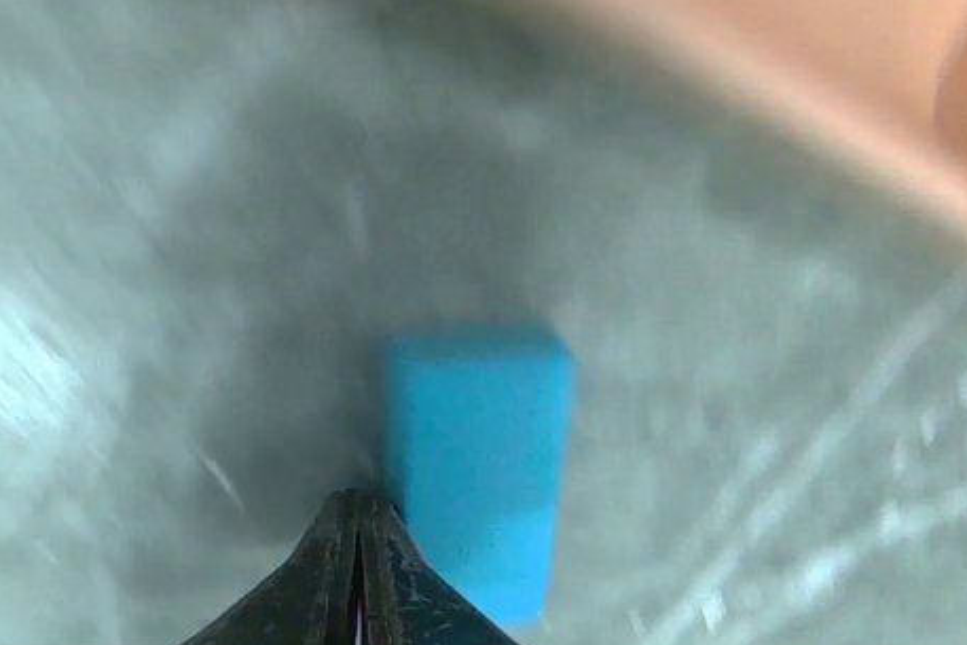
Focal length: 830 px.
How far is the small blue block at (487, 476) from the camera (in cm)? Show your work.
True size ≈ 3.0 cm
Opposite edges: (388, 476), (559, 476)
Size in pixels = 559 − 388 = 171 px
Distance from the camera = focal length × true size ÷ size in pixels = 830 × 3.0 ÷ 171 = 14.6 cm
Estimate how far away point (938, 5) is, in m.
0.13
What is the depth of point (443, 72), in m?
0.12
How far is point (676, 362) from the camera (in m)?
0.16
